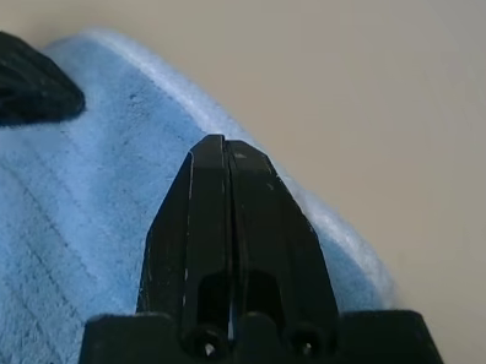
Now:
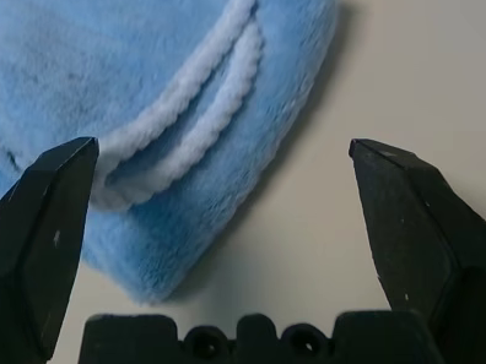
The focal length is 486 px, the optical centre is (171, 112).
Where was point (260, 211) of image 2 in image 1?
out of view
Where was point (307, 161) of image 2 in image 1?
out of view
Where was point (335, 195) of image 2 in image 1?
out of view
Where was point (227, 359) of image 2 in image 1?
on the gripper
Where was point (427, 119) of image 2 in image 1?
out of view
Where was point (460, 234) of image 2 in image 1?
on the gripper
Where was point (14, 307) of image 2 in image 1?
on the gripper
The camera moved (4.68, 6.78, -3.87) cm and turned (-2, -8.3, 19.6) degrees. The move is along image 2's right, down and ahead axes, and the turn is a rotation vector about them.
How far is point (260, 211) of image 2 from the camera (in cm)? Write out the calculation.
Match in image 1: out of view, so can't triangulate
Depth by eye ≈ 15.6 cm
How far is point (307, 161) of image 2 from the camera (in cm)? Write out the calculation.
Match in image 1: out of view, so can't triangulate
Depth by eye ≈ 16.1 cm
